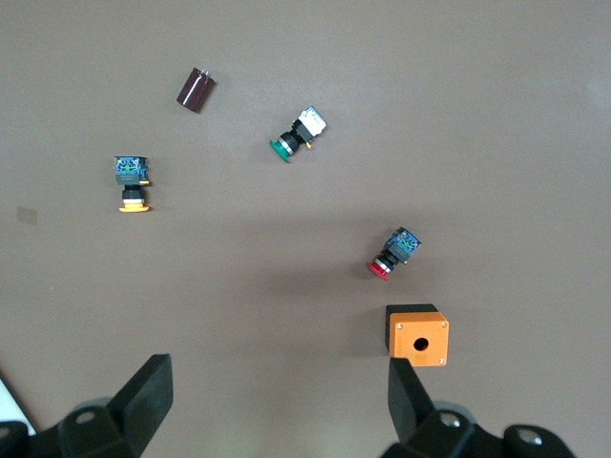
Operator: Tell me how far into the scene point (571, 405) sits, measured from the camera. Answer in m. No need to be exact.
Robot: 0.62 metres
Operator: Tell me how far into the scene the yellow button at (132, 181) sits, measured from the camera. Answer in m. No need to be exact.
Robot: 0.51 metres
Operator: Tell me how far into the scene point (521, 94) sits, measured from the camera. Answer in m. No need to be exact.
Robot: 0.52 metres
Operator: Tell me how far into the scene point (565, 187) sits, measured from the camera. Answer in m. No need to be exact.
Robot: 0.55 metres
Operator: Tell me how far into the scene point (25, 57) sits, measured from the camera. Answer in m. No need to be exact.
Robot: 0.50 metres
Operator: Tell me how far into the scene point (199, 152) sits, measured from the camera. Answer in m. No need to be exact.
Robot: 0.53 metres
